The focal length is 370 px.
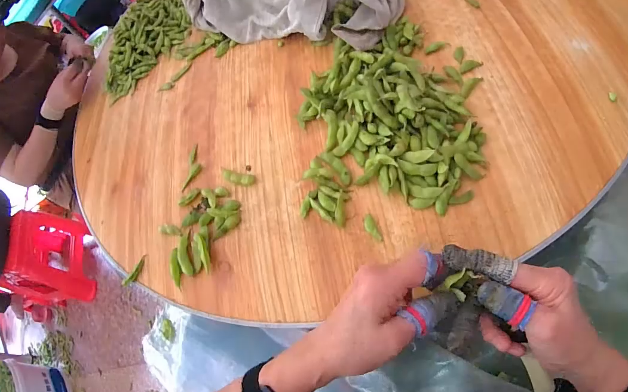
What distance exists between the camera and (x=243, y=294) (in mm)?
394

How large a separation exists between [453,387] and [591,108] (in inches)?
14.48

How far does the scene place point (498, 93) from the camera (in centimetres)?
38.4

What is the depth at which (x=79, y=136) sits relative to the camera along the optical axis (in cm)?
63.5

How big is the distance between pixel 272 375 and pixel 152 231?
0.29m

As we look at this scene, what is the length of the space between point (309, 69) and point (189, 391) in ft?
1.47

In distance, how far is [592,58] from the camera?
36.0cm

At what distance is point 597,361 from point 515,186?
20.1cm

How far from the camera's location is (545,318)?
0.689ft

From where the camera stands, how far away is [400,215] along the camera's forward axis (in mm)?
370

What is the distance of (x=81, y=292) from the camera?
138.5cm

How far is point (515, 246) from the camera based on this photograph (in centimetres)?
32.2

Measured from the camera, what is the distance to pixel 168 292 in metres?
0.43

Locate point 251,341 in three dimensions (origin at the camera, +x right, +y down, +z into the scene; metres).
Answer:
(-0.085, 0.180, 0.435)

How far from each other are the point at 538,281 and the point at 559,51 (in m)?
0.34

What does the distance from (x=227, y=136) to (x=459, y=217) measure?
312mm

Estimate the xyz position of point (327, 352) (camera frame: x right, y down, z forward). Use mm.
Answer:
(6, 114, 253)

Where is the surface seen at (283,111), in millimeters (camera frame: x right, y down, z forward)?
(-42, -109, 467)
